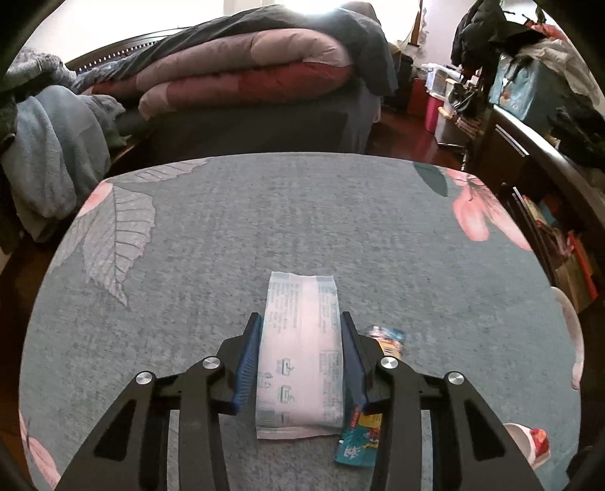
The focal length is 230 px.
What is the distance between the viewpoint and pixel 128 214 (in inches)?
7.36

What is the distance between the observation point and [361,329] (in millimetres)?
129

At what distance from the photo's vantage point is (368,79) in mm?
346

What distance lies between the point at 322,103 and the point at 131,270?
0.422m

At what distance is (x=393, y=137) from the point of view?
1574 millimetres

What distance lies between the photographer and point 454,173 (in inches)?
10.37

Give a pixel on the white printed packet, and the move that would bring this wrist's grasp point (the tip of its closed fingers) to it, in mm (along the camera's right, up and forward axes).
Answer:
(300, 362), offset (1, -16, -24)

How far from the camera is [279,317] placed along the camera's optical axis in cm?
12.1

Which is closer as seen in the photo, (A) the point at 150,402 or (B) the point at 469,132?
(A) the point at 150,402

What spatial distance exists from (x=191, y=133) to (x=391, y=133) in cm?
171.4

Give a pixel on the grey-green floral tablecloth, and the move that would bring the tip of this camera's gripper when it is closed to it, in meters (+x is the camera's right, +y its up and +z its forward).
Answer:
[264,211], offset (-0.029, 0.075, 0.057)

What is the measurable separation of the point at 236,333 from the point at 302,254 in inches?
2.76

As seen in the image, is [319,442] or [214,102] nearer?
[319,442]

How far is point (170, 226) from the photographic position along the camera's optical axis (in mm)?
176

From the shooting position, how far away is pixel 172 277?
14.6 cm

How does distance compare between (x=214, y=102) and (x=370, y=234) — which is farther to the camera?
(x=214, y=102)

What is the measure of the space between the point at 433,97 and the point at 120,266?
2.512 m

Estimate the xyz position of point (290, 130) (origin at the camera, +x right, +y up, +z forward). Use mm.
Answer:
(-18, 260, 413)

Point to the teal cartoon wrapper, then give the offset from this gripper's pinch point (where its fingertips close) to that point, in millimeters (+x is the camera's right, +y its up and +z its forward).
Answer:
(357,442), offset (29, -54, -47)

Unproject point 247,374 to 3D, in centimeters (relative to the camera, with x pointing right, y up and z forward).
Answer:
(-2.1, -4.6, 8.2)
